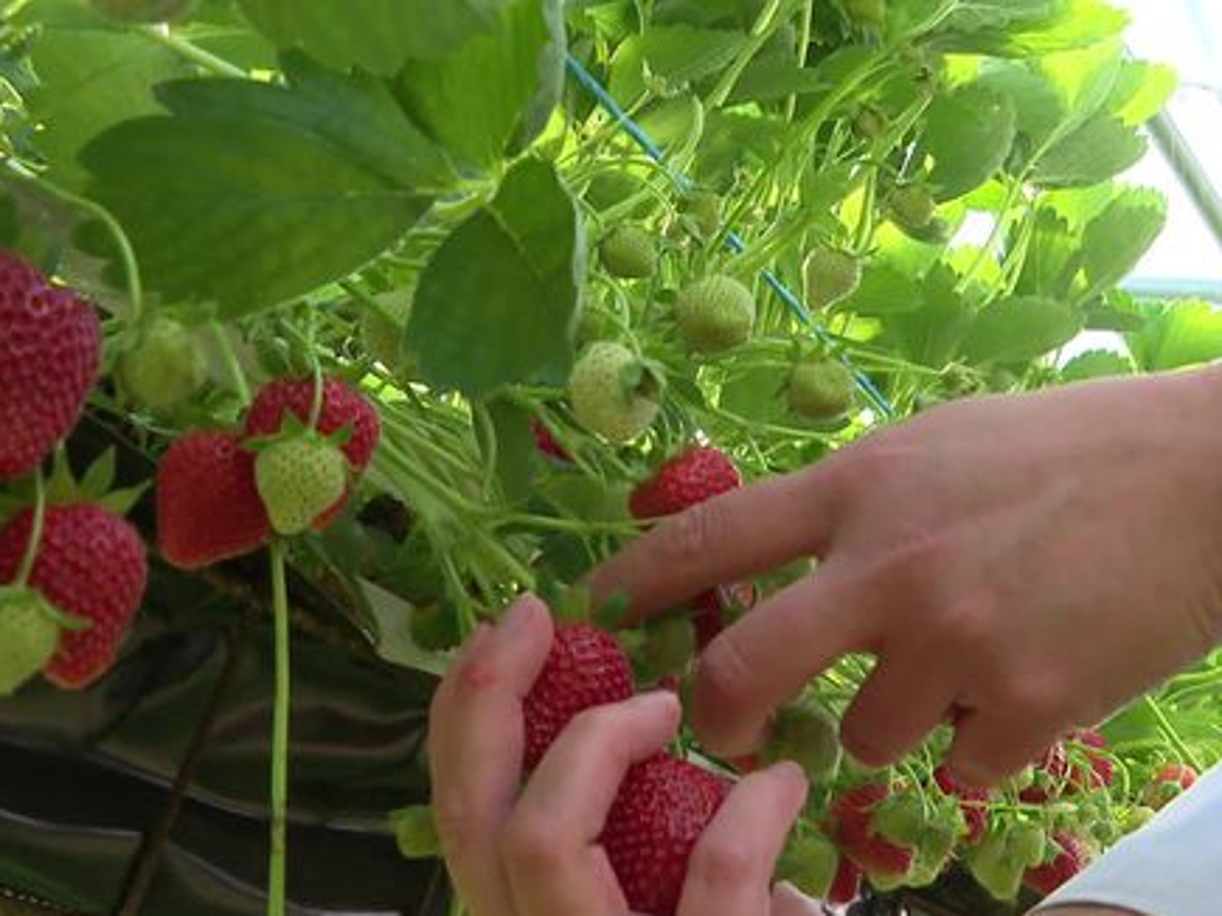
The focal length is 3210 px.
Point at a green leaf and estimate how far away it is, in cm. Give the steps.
Pixel: (265, 184)
Edge pixels: (99, 200), (445, 161)
Size in pixels = sqrt((445 - 99)^2 + (200 - 161)^2) = 348 px
Physical size ≈ 8.1 cm
Depth = focal length * physical size / size in pixels = 3210 * 8.1 / 348 = 74.7 cm
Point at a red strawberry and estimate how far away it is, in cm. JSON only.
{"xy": [9, 352], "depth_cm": 65.8}
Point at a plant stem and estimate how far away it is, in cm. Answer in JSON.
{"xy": [276, 847], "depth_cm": 78.8}
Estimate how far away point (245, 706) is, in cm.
90.9
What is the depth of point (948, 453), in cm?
79.5
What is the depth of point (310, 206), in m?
0.750
